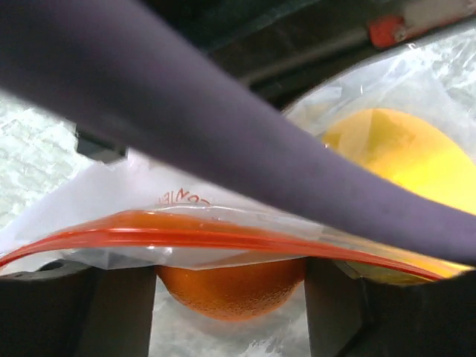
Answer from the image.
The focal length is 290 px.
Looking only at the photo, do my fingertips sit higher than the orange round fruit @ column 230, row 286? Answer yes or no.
Yes.
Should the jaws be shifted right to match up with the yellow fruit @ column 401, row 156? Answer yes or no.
Yes.
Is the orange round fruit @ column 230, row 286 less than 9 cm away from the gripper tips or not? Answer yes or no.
Yes.
